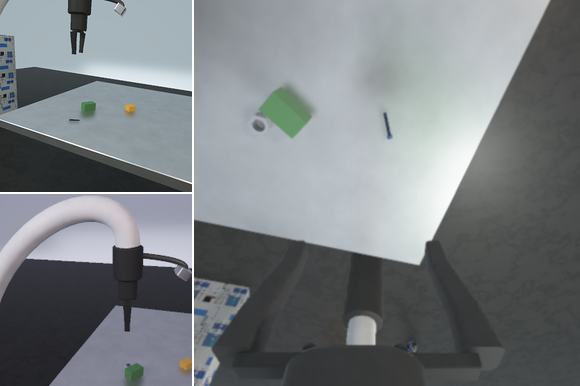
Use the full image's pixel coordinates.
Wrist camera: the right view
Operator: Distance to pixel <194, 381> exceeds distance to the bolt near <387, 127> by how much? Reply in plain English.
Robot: By about 871 mm.
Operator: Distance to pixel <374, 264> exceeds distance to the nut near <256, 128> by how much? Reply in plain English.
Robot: By about 322 mm.
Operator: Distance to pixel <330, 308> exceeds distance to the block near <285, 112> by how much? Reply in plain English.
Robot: By about 1490 mm.
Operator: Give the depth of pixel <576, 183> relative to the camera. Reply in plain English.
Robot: About 1311 mm.
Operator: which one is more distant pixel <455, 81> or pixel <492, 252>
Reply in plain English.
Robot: Pixel <492, 252>, I'd say.
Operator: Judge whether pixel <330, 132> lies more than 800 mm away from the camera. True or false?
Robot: false
